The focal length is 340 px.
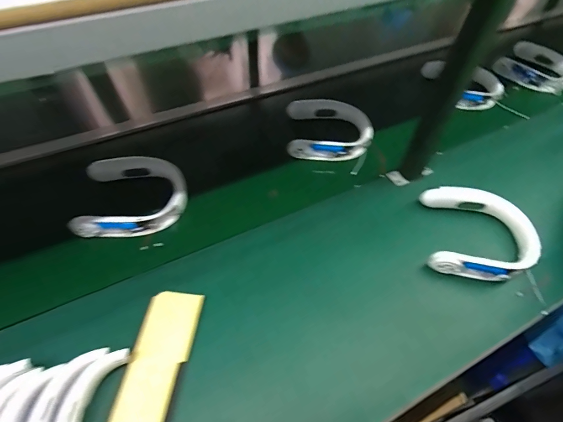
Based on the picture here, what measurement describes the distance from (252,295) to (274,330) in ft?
0.316

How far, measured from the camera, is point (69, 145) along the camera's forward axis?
32.22 inches

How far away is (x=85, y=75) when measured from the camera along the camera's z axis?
98.8 cm

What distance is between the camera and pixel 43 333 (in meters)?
0.582

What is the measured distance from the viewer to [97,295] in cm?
61.5

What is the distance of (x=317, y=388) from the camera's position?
30.56 inches

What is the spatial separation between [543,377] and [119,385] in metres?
0.705

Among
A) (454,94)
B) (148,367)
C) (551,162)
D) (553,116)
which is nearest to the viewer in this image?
(148,367)

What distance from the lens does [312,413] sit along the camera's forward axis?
2.493ft

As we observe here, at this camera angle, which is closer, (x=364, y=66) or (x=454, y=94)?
(x=454, y=94)

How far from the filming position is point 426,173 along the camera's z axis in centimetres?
79.9

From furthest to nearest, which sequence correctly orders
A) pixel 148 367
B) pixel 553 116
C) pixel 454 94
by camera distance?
pixel 553 116 > pixel 454 94 > pixel 148 367

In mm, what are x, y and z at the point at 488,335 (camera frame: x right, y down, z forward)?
(435, 261, 726)

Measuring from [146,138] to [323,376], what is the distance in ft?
2.496

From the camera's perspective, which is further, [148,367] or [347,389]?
[347,389]

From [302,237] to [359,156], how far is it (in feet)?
0.872

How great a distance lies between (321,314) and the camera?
79.3cm

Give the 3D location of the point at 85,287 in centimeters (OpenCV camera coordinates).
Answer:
(-35.4, 13.8, 61.9)

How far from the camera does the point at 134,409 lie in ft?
1.672

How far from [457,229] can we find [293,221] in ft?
1.198

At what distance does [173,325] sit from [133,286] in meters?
0.128

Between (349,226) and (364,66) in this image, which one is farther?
(364,66)

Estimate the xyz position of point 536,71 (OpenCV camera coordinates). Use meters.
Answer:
(0.805, -0.442, 1.067)
